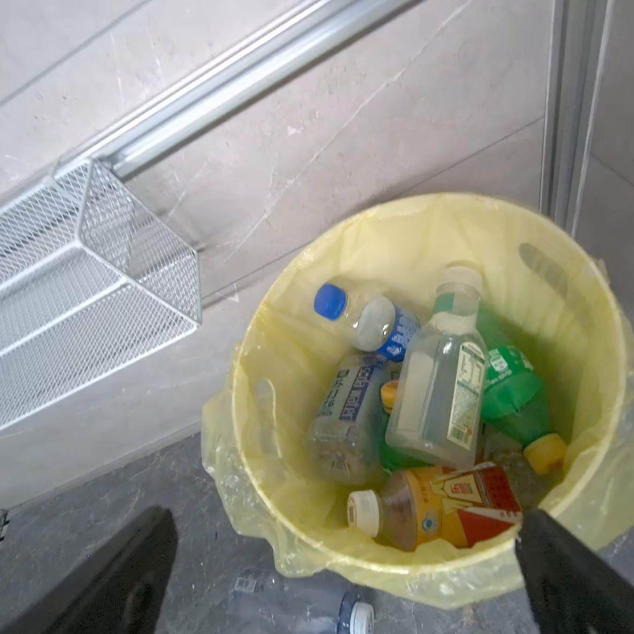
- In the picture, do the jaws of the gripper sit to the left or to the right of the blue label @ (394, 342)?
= left
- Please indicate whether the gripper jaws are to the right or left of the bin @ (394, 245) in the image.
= left
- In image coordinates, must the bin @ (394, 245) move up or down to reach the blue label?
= down
